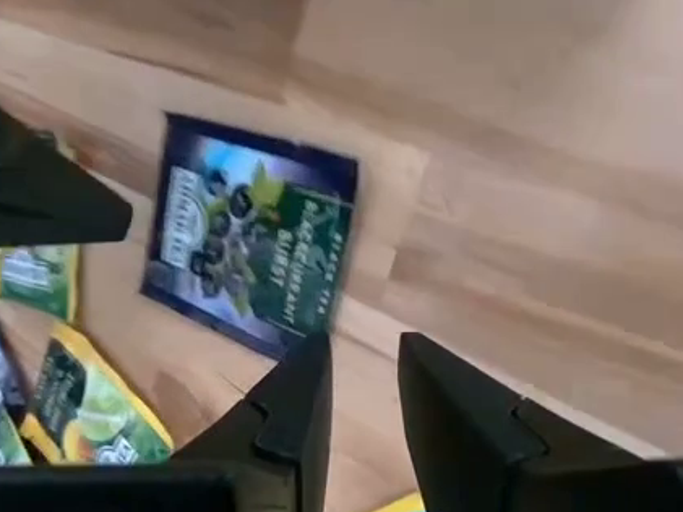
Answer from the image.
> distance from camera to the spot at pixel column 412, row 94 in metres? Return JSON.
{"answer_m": 0.134}
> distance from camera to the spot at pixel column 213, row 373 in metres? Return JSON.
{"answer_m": 0.175}
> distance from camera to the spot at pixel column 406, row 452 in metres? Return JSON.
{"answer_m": 0.142}
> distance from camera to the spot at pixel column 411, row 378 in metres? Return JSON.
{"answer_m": 0.093}
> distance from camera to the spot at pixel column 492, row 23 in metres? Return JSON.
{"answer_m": 0.123}
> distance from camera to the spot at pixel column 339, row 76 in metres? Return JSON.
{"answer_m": 0.143}
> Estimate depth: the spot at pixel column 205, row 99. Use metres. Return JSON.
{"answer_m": 0.168}
